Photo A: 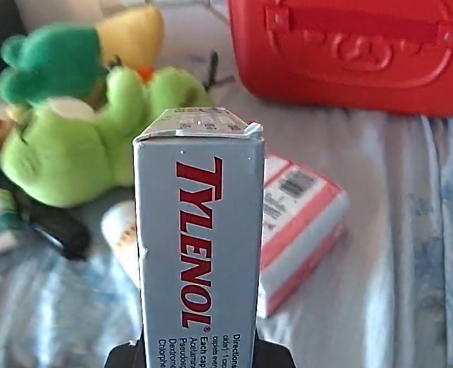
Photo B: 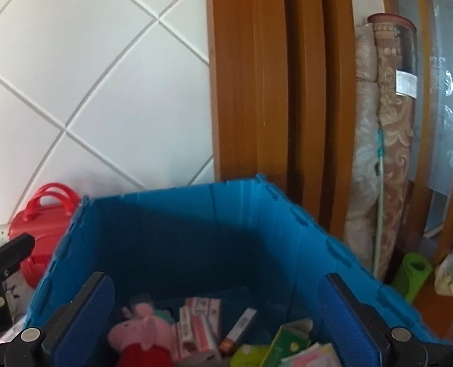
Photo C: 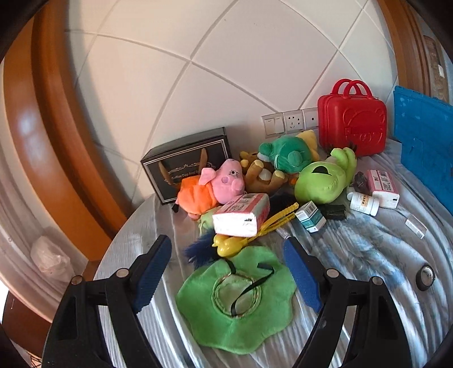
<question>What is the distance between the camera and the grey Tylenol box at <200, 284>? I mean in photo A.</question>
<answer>That's 6.2 cm.</answer>
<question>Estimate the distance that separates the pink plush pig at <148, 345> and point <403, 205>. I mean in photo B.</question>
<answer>I'd say 122.9 cm.</answer>
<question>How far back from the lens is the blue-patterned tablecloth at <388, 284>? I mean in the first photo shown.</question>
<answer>Around 28.1 cm.</answer>
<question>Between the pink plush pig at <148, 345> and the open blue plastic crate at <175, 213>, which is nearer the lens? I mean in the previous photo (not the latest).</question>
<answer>That's the pink plush pig.</answer>
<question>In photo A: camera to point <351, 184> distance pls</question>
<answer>Looks like 36.5 cm.</answer>
